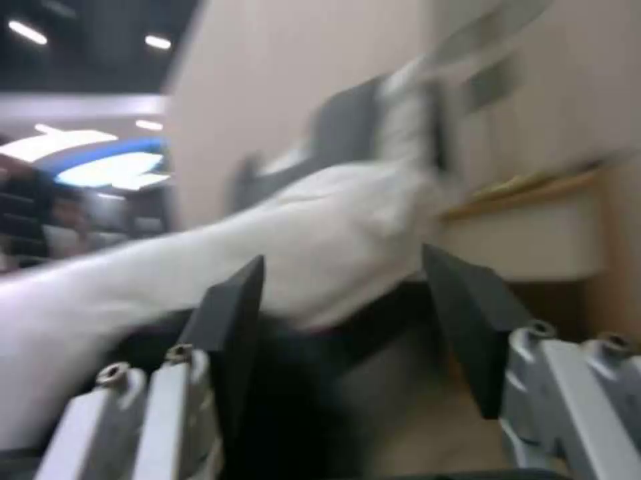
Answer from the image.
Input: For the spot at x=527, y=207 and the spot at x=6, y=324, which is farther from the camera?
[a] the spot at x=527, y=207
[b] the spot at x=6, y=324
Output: a
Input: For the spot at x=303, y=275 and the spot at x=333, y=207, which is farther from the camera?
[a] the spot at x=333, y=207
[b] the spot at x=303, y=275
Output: a
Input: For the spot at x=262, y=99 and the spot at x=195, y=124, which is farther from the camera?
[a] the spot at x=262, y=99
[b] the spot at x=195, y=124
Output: b
